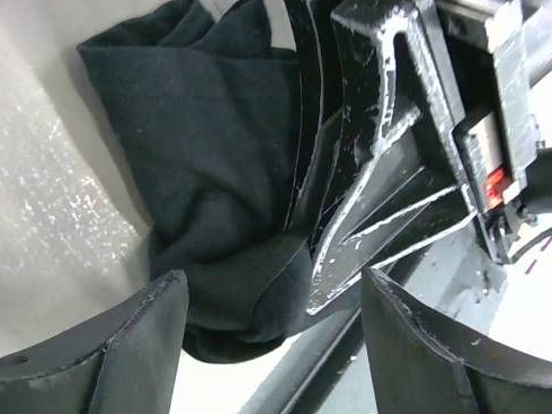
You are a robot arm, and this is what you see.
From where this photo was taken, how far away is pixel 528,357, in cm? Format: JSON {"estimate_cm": 8}
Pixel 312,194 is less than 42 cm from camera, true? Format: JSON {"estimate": true}
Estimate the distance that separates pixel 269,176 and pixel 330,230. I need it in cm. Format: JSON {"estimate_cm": 3}
